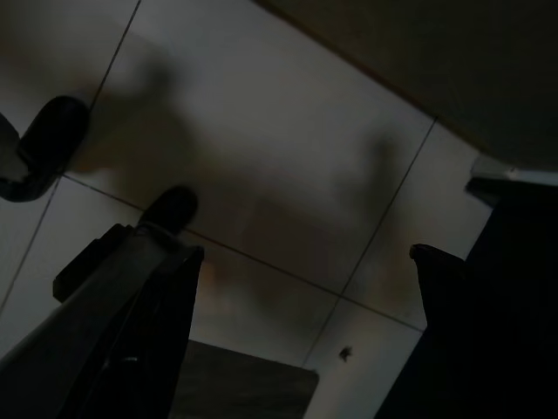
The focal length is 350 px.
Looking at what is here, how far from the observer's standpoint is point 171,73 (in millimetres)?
585

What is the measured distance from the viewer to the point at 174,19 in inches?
22.29

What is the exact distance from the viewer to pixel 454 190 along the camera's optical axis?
73.9 cm

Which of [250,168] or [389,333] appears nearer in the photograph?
[250,168]

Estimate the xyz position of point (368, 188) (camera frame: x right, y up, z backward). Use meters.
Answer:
(0.177, 0.027, -0.698)

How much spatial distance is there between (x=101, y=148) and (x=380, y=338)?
0.682 m

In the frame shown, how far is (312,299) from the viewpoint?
728mm

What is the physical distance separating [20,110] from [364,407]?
0.900m

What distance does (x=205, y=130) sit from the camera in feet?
2.015

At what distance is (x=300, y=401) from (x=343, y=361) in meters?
0.128

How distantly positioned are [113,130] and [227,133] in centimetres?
18.7

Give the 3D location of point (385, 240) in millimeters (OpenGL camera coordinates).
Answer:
(221, -80, -729)

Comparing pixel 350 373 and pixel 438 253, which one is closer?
pixel 438 253

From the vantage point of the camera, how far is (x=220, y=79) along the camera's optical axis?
0.601 m

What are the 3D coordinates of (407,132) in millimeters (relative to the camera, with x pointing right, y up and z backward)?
(252, 136, -691)

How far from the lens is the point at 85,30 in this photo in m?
0.550

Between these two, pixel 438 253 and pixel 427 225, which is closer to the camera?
pixel 438 253

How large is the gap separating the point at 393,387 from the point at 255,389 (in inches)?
12.69

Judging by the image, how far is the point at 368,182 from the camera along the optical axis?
2.283 feet

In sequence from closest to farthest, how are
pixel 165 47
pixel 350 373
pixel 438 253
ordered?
pixel 438 253, pixel 165 47, pixel 350 373

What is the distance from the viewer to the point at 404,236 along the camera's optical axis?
73.5 centimetres

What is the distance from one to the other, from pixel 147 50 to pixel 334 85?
0.322m

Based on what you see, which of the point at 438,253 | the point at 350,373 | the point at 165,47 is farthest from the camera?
the point at 350,373
